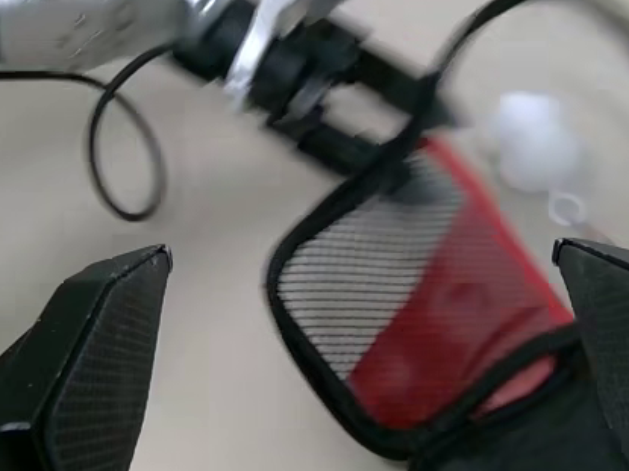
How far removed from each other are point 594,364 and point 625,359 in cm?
1.1

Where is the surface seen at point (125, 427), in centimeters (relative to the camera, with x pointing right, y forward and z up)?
(-2.5, 8.0, -2.6)

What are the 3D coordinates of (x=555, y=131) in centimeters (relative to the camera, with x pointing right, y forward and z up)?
(15.2, 38.1, 6.7)

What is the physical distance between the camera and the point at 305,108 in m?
0.30

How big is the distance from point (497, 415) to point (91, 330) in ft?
0.80

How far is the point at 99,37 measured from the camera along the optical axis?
0.911 feet

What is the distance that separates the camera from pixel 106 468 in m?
0.07

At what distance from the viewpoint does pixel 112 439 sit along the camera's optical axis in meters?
0.08

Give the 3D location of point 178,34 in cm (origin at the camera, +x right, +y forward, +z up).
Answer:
(-7.0, 29.8, 10.3)

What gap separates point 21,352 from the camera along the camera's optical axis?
6.8cm

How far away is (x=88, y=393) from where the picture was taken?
69mm

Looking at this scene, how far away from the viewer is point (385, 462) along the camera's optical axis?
28.4cm

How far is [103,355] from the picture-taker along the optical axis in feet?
0.24

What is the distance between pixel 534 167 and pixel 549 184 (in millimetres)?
21

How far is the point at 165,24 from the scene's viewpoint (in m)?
0.29

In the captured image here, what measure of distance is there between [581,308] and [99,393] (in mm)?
76

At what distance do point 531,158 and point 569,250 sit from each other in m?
0.30

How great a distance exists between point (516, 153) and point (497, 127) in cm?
2.4
